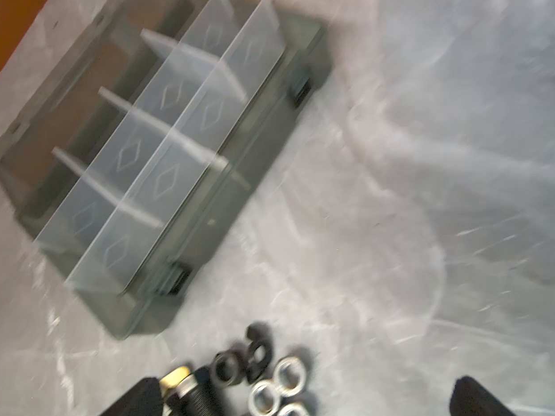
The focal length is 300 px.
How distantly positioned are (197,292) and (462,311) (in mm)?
213

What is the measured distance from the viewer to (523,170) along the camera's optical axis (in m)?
0.206

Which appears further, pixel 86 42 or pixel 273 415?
pixel 86 42

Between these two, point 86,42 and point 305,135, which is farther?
point 86,42

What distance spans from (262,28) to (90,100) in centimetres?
28.1

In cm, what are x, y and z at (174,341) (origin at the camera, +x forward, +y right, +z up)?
(26.4, -8.7, -10.9)

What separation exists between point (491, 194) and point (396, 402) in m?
0.155

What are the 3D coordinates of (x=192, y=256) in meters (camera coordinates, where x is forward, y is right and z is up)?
(0.256, -0.069, -0.039)

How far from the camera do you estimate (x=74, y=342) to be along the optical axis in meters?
0.306

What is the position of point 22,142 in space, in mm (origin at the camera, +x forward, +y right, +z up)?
(462, -354, 84)

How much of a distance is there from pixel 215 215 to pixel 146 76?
0.209 m

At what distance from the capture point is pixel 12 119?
1.636ft

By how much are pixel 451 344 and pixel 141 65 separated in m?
0.394

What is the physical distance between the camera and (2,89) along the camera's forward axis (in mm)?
545

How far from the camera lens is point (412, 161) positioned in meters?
0.240

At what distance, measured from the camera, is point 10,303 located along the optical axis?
0.359 metres

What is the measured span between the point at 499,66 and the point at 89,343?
437mm

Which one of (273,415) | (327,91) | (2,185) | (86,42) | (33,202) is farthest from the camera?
(86,42)

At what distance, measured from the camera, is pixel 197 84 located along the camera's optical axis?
0.339 m

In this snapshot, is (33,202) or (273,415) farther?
(33,202)

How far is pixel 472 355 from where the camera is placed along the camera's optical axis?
0.590 feet

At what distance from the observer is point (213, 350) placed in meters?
0.249

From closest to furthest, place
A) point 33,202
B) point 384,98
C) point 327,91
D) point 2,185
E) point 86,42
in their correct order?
1. point 384,98
2. point 327,91
3. point 33,202
4. point 2,185
5. point 86,42
